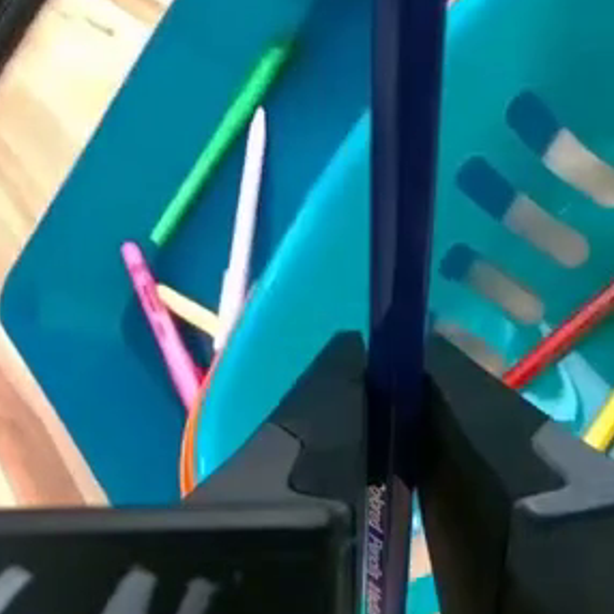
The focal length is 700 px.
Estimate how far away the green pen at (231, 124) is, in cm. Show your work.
Real span ≈ 13.2 cm
Edges: (155, 245), (285, 41)
Span in the image = √((285 − 155)² + (245 − 41)²) = 242 px
Depth = focal length × real span ÷ span in the image = 700 × 13.2 ÷ 242 = 38.2 cm
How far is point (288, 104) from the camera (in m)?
0.371
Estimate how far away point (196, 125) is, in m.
0.374
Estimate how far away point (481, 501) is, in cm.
6.7
